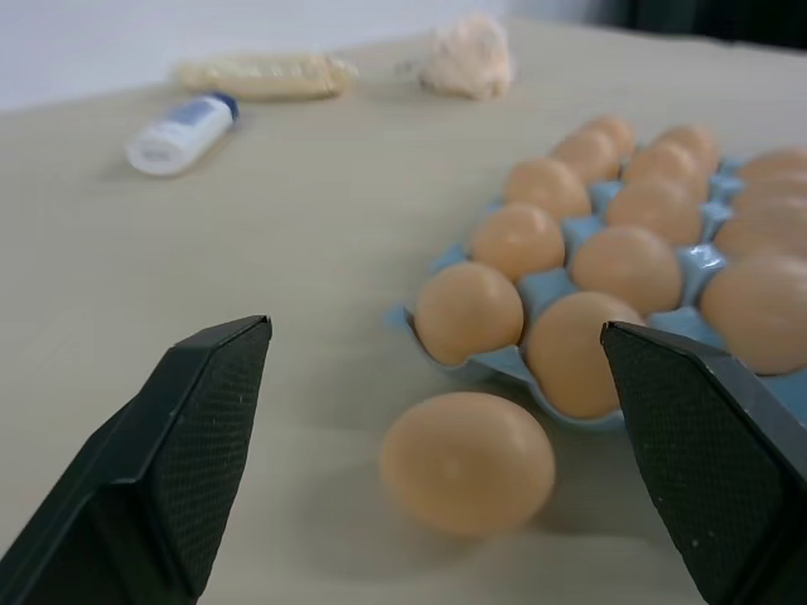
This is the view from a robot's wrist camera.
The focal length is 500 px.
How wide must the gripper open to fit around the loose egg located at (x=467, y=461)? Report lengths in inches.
1.9 in
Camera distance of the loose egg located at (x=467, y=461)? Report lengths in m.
0.126 m
